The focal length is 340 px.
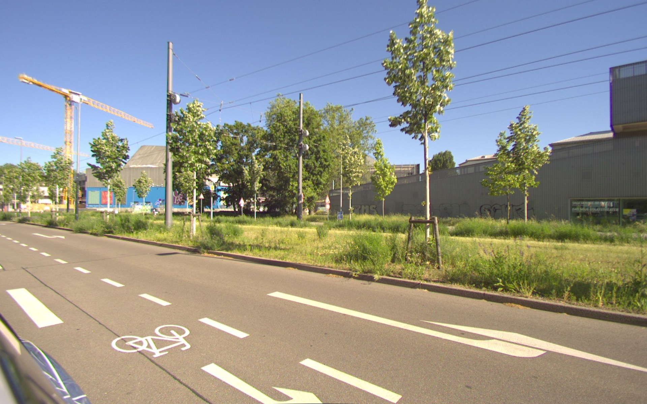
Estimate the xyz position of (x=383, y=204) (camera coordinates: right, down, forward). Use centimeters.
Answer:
(852, 46, 4402)

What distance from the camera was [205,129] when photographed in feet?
44.9

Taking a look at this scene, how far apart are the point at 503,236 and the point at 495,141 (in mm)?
17944

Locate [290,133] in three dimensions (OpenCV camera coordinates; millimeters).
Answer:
(-4269, -10170, 52406)

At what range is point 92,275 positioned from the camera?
746cm

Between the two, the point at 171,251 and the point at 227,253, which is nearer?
the point at 227,253

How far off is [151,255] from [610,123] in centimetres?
3567

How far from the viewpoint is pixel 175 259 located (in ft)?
30.9

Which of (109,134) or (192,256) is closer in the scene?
(192,256)

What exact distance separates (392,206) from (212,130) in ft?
107

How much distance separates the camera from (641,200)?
88.4 feet

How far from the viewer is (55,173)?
27.2 m

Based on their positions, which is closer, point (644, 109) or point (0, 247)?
point (0, 247)

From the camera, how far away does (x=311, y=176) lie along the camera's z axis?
156ft

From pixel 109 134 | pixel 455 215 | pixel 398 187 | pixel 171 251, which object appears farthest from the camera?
pixel 398 187

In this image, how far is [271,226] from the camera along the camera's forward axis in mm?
23302

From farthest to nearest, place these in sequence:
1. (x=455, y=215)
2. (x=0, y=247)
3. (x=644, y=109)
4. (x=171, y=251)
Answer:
(x=455, y=215)
(x=644, y=109)
(x=0, y=247)
(x=171, y=251)

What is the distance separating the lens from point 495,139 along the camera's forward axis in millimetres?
29099

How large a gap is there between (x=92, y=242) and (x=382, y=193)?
2774cm

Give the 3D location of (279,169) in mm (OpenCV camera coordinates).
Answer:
(-5925, -4646, 50522)

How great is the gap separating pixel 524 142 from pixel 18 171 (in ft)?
139

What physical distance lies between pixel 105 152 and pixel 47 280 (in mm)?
15156

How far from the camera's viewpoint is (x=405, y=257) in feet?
26.8
